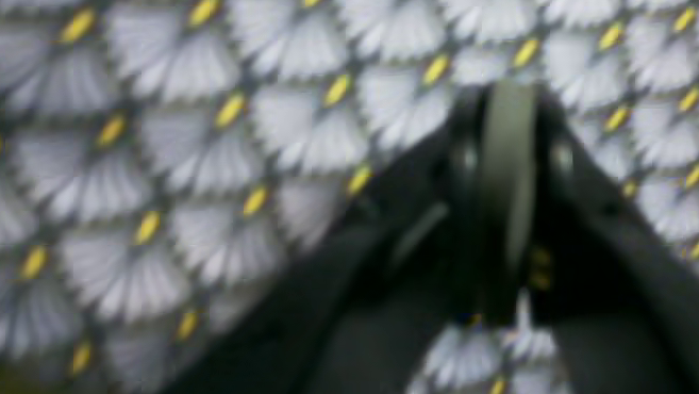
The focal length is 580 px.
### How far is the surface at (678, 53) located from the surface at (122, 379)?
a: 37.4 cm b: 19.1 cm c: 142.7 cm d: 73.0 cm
b

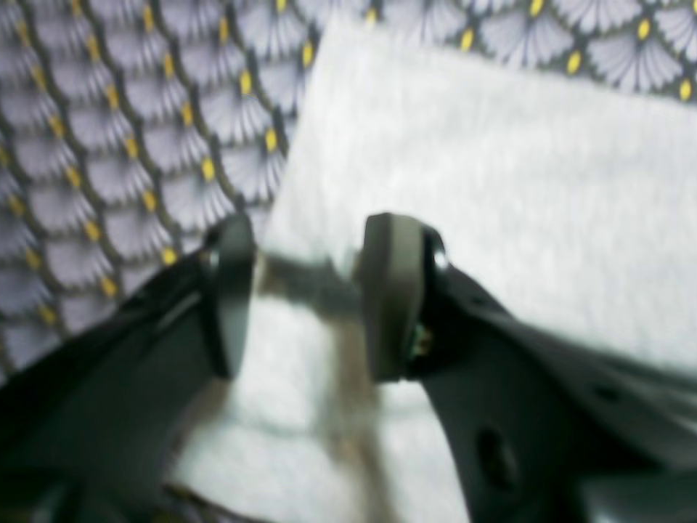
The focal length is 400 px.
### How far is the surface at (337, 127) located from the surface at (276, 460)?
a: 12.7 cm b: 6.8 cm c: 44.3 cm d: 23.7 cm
a

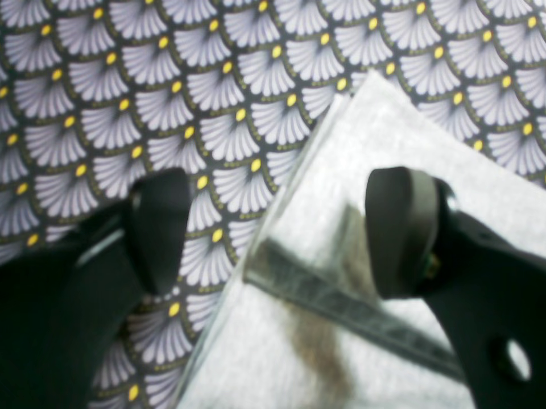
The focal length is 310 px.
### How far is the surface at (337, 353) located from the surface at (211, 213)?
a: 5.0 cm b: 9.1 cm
b

